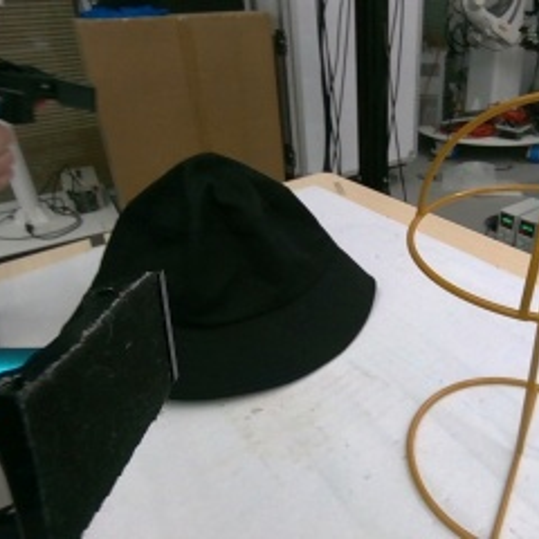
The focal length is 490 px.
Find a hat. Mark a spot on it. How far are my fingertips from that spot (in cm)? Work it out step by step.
Where the fingertips would meet: pixel (378, 306), depth ≈ 11.2 cm
Hat: pixel (270, 293), depth ≈ 45.1 cm
Ahead = object depth - fingertip depth = 45.1 - 11.2 = 33.9 cm
Right of the fingertips ≈ -7.3 cm
Down from the fingertips ≈ 1.2 cm
Total distance = √(ahead² + right² + down²) = √(33.9² + (-7.3)² + 1.2²) = 34.7 cm
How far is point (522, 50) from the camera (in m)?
3.16
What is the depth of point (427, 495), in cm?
32.3
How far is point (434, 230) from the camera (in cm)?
70.4
